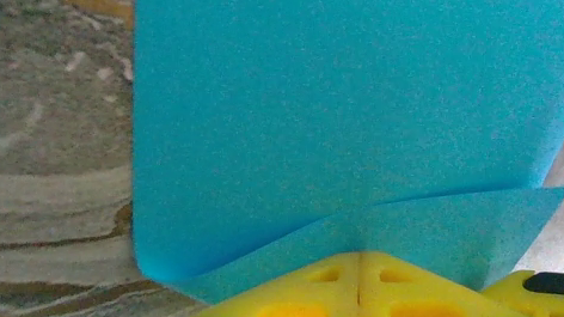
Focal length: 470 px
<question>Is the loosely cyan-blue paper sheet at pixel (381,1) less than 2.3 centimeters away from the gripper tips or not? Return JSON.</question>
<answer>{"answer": false}</answer>
